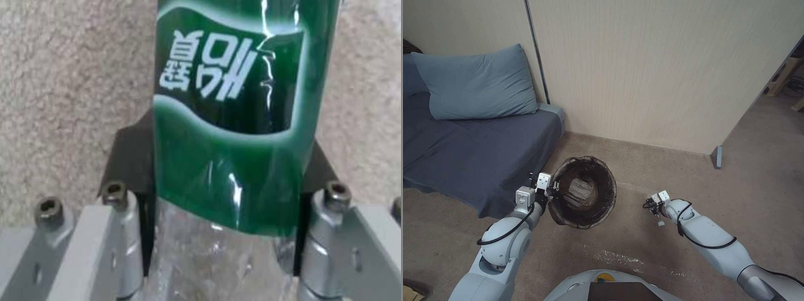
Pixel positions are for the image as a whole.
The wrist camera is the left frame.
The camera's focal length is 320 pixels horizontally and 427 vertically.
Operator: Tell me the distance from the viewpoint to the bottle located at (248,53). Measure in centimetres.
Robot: I'd estimate 8.3cm.
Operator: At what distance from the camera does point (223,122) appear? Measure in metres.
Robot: Maybe 0.087m.
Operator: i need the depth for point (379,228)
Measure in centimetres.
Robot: Roughly 7.8cm from the viewpoint.
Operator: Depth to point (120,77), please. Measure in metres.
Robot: It's 0.143m away.
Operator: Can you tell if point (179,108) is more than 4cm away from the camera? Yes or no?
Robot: Yes
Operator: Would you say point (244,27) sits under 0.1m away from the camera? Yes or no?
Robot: Yes
